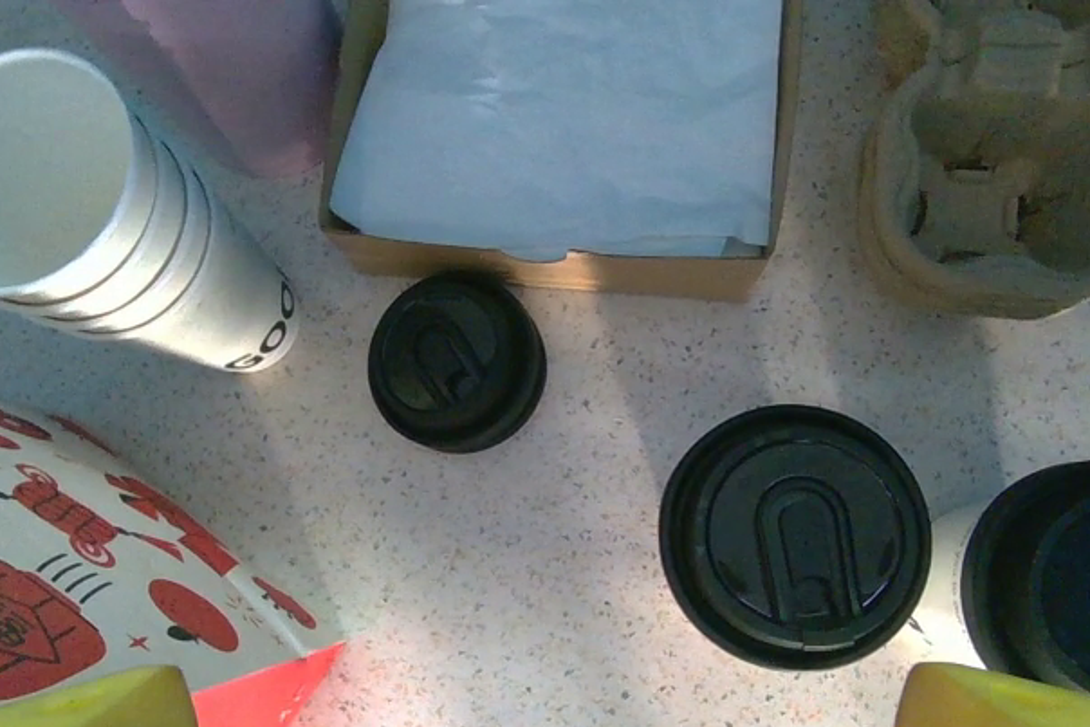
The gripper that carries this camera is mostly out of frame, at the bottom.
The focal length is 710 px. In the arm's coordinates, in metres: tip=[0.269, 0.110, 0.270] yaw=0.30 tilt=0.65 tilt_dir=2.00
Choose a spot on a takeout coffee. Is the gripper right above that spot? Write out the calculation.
Takeout coffee: at (793, 536)
Going straight down, the gripper lands at: (592, 607)
Error right in the picture ≈ 0.068 m
Error up in the picture ≈ 0.027 m
Picture right, in the arm's axes = (cos(yaw), sin(yaw)) = (cos(0.30), sin(0.30)) = (0.955, 0.296)
Picture up, in the arm's axes = (-sin(yaw), cos(yaw)) = (-0.296, 0.955)
Move = error right * picture right + error up * picture up = 0.068 * (0.955, 0.296) + 0.027 * (-0.296, 0.955) = (0.057, 0.046) m
New position = tip + move = (0.269, 0.110) + (0.057, 0.046) = (0.326, 0.156) m
Distance to move = sqrt(0.057^2 + 0.046^2) = 0.073 m
Lined up (within 0.02 m)? 0.073 >= 0.02, so no
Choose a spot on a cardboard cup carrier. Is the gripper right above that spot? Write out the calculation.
Cardboard cup carrier: at (991, 165)
Going straight down, the gripper lands at: (592, 607)
Error right in the picture ≈ 0.182 m
Error up in the picture ≈ 0.191 m
Picture right, in the arm's axes = (cos(yaw), sin(yaw)) = (cos(0.30), sin(0.30)) = (0.955, 0.296)
Picture up, in the arm's axes = (-sin(yaw), cos(yaw)) = (-0.296, 0.955)
Move = error right * picture right + error up * picture up = 0.182 * (0.955, 0.296) + 0.191 * (-0.296, 0.955) = (0.117, 0.236) m
New position = tip + move = (0.269, 0.110) + (0.117, 0.236) = (0.386, 0.346) m
Distance to move = sqrt(0.117^2 + 0.236^2) = 0.263 m
Lined up (within 0.02 m)? 0.263 >= 0.02, so no
